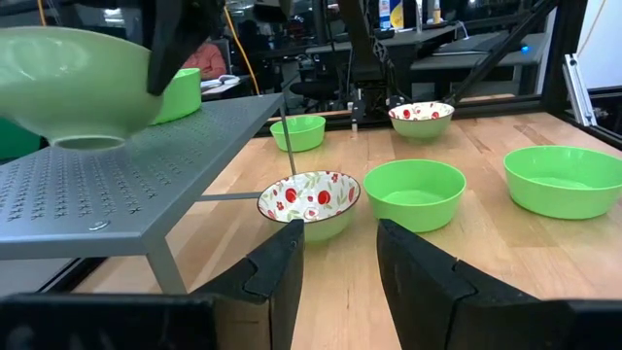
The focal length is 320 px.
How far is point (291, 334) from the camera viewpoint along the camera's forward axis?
8.1 cm

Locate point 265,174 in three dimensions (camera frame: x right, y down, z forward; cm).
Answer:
(-8.8, -0.8, 58.2)

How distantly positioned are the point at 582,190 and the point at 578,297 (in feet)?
0.382

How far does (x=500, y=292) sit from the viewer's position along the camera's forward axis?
0.197 ft

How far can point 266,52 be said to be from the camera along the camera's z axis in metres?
2.769

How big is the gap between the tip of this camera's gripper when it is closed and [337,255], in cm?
25.5

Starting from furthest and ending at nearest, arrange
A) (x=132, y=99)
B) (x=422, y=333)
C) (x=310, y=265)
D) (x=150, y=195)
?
(x=310, y=265)
(x=132, y=99)
(x=150, y=195)
(x=422, y=333)

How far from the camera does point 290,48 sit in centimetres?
278.5

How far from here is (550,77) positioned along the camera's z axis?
0.644m

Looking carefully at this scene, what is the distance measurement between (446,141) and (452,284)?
0.592m

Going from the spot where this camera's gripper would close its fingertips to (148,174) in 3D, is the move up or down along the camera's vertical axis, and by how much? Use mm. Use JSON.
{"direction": "up", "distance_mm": 22}

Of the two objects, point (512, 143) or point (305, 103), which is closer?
point (512, 143)

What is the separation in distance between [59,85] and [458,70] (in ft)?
3.499

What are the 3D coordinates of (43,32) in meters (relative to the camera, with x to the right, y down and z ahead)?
(-0.154, -0.084, 0.178)

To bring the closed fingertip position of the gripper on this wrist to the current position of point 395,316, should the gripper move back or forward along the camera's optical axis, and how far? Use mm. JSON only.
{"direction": "back", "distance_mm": 21}

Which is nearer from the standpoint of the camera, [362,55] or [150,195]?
[150,195]

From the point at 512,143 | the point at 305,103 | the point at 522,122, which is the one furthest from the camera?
the point at 305,103

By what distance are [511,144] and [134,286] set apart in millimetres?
614

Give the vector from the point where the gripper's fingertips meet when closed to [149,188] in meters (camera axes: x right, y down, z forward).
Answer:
(-0.115, -0.013, 0.091)

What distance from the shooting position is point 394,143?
2.066 ft

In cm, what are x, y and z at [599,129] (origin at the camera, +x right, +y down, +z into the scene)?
(50.5, -8.7, 55.0)

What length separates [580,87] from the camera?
0.600 metres

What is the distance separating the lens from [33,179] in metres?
0.250

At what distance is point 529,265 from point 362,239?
16.6 centimetres

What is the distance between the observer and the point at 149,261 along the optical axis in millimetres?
156

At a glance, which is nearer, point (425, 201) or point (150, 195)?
point (150, 195)

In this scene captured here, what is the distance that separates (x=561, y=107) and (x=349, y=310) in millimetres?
673
